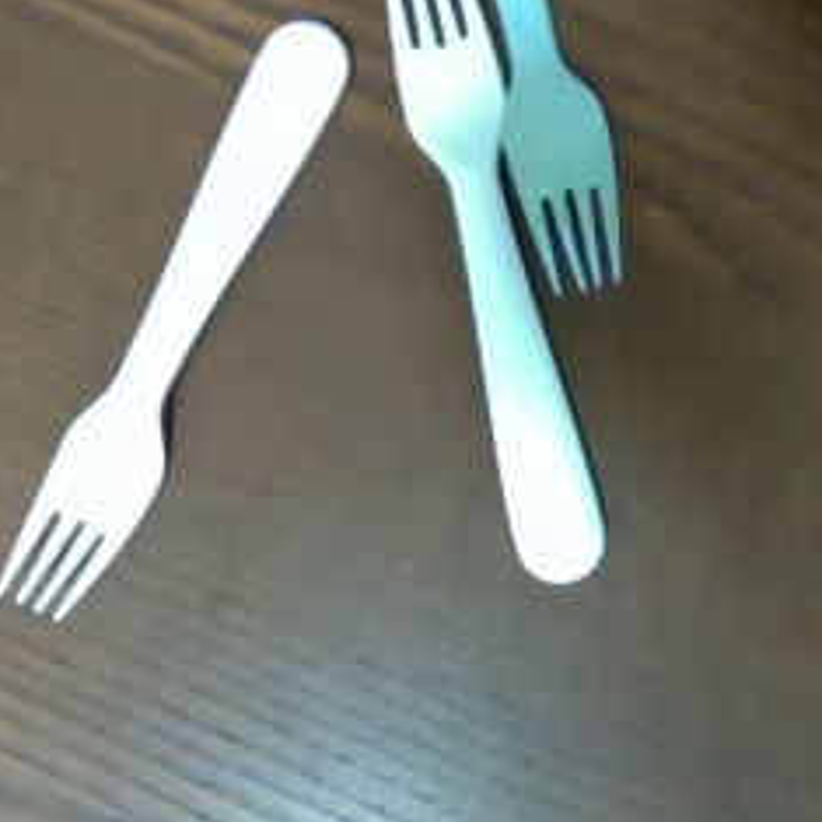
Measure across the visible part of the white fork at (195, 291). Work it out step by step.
Actual size ≈ 16.4 cm
Opposite edges: (36, 611), (326, 29)
Size in pixels = √((326 − 36)² + (611 − 29)²) = 650 px
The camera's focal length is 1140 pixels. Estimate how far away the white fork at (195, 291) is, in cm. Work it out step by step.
Distance = focal length × actual size / size in pixels = 1140 × 16.4 / 650 = 28.8 cm
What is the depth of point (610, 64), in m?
0.289
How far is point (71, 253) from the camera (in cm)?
28.6
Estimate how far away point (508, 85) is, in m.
0.285
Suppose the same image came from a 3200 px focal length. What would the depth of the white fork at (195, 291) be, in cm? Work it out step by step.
Distance = focal length × actual size / size in pixels = 3200 × 16.4 / 650 = 80.7 cm
